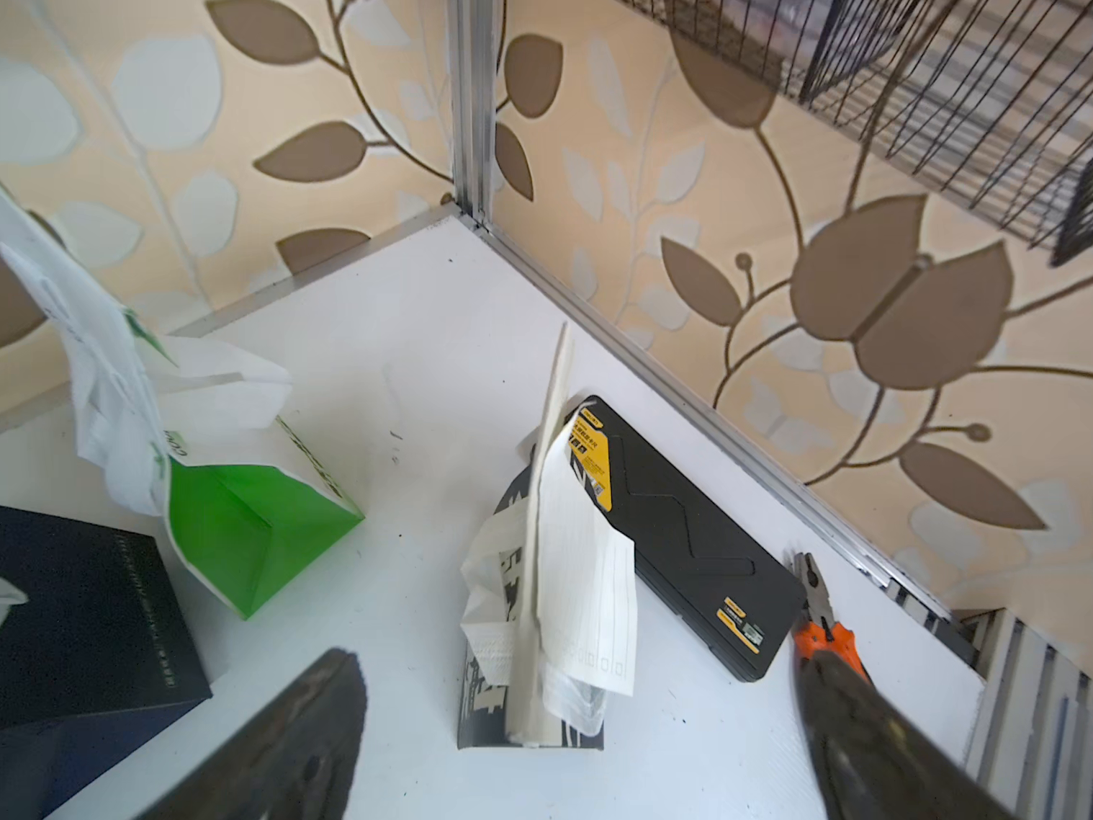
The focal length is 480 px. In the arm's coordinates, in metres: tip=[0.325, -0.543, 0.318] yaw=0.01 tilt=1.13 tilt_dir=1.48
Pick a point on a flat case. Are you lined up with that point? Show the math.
Flat case: pixel (685, 540)
Spot straight below the gripper: (491, 761)
Error right in the image ≈ 0.140 m
Error up in the image ≈ 0.141 m
Image right, in the arm's axes = (cos(yaw), sin(yaw)) = (cos(0.01), sin(0.01)) = (1.000, 0.010)
Image up, in the arm's axes = (-sin(yaw), cos(yaw)) = (-0.010, 1.000)
Move = error right × image right + error up × image up = 0.140 × (1.000, 0.010) + 0.141 × (-0.010, 1.000) = (0.139, 0.142) m
Goal = tip + move = (0.325, -0.543) + (0.139, 0.142) = (0.464, -0.401) m
Length of the move = √(0.139² + 0.142²) = 0.199 m
Lined up (within 0.02 m)? 0.199 ≥ 0.02, so no
